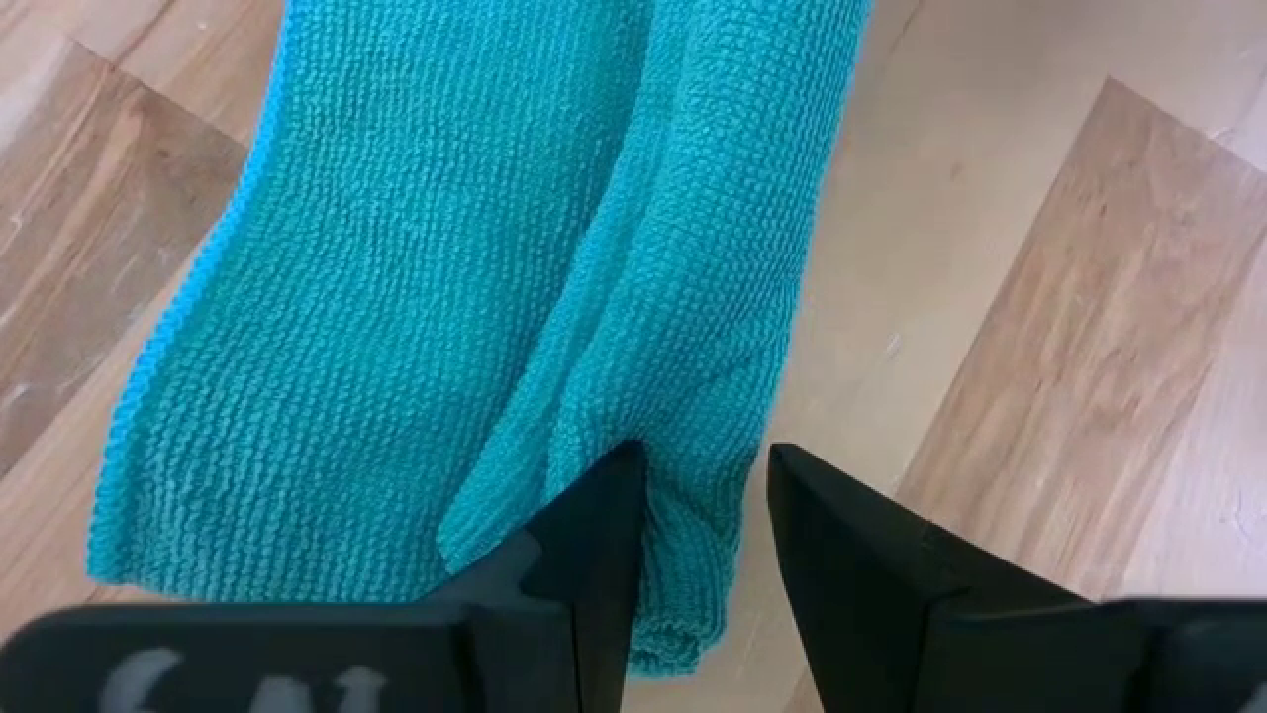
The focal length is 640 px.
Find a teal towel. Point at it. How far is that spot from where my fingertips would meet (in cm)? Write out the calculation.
Where the fingertips would meet: pixel (698, 475), depth ≈ 11.0 cm
Teal towel: pixel (486, 298), depth ≈ 10.9 cm
Ahead = object depth - fingertip depth = 10.9 - 11.0 = -0.1 cm
Right of the fingertips ≈ -3.6 cm
Down from the fingertips ≈ -3.0 cm
Distance = sqrt(ahead^2 + right^2 + down^2) = sqrt((-0.1)^2 + (-3.6)^2 + (-3.0)^2) = 4.7 cm
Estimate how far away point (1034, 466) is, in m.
0.118
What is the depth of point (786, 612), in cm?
11.4
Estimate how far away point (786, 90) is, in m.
0.100
